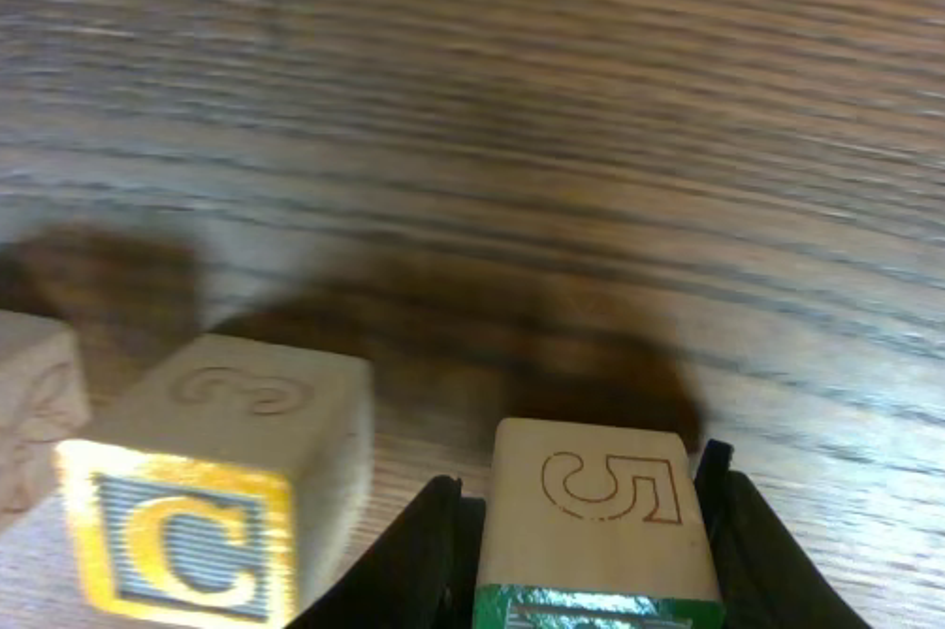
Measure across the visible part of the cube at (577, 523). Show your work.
True size ~ 2.7 cm
Endpoints: (486, 523), (703, 523)
Size in the image = 703 - 486 = 217 px
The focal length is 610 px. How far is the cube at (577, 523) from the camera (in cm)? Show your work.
Depth = focal length * true size / size in the image = 610 * 2.7 / 217 = 7.6 cm
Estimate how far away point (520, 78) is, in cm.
8.4
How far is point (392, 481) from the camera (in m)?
0.110
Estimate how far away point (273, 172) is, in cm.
9.1
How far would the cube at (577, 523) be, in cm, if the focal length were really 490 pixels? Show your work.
Depth = focal length * true size / size in the image = 490 * 2.7 / 217 = 6.1 cm
